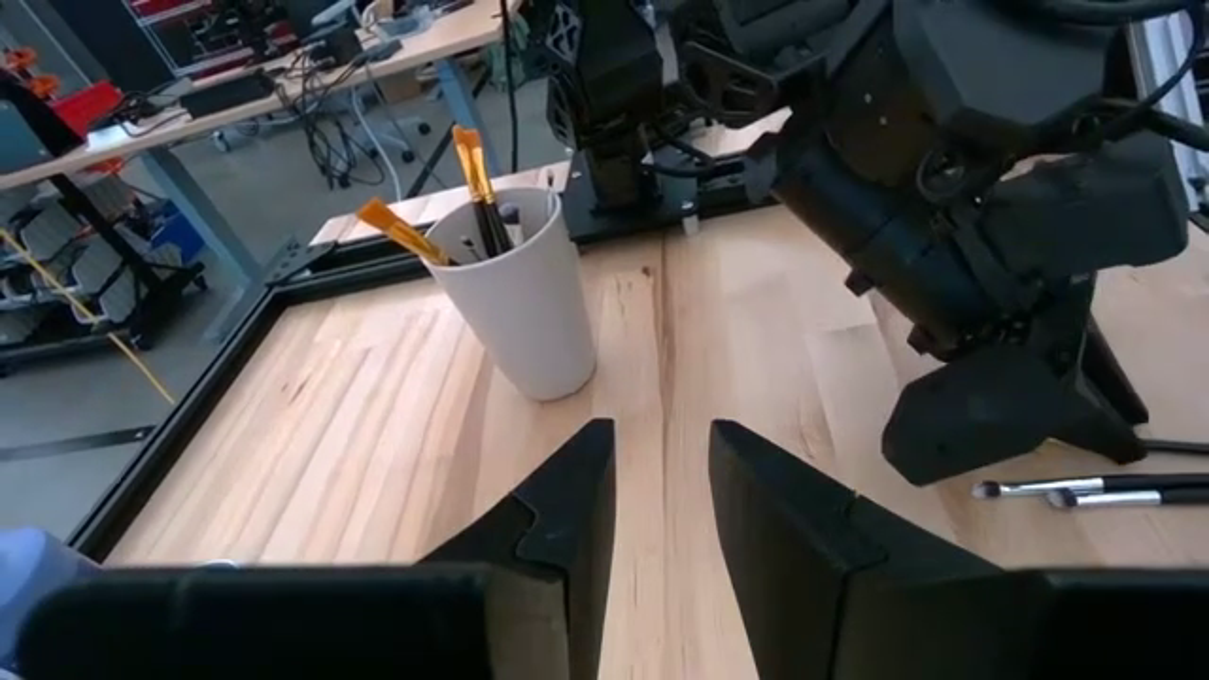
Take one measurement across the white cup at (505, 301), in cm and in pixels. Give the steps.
True size ≈ 7.4 cm
Opposite edges: (463, 316), (581, 277)
Size in pixels = √((581 − 463)² + (316 − 277)²) = 124 px
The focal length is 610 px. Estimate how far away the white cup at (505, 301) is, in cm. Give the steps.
Depth = focal length × true size / size in pixels = 610 × 7.4 / 124 = 36.4 cm
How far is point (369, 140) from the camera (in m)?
3.457
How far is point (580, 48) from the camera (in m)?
0.422
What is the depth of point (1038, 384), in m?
0.223
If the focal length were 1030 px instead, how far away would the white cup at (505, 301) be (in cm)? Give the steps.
Depth = focal length × true size / size in pixels = 1030 × 7.4 / 124 = 61.5 cm
